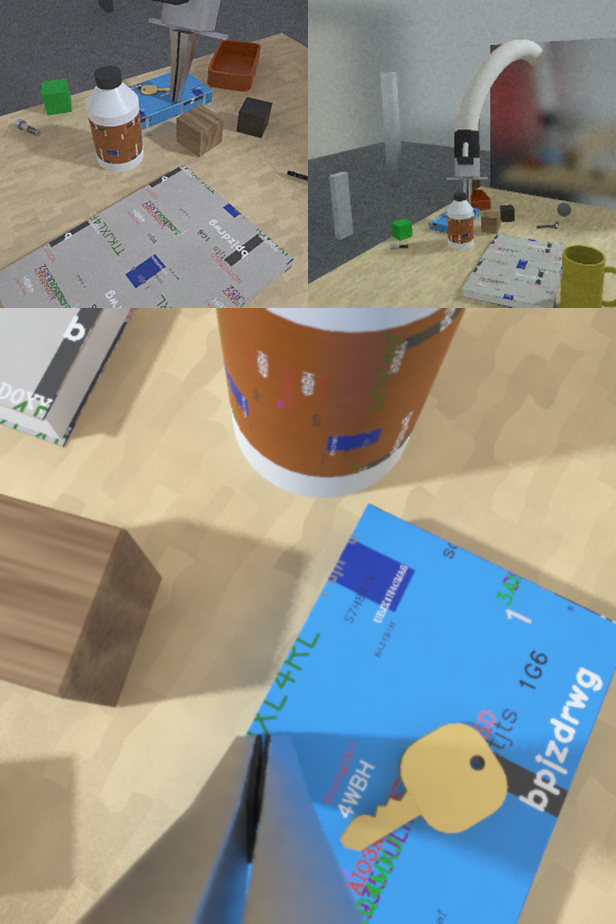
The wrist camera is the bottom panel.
Q1. What's the depth of the key seen at (436,787) in this frame (centimetres)? Round it. Tell me briefly.
A1. 14 centimetres or so.

Q2. Need depth of the cube seen at (32,598) from the camera. (Unit: centimetres) Round it. Tell me briefly.
A2. 13 centimetres.

Q3. Next: the box seen at (424,670) or the spot at (468,431), which is closer to the camera? Answer in a sentence.
A3. It looks like the box seen at (424,670) is nearer.

Q4. which is deeper the spot at (613,778) or the spot at (388,757)
Answer in a sentence.
A4. The spot at (613,778) is more distant.

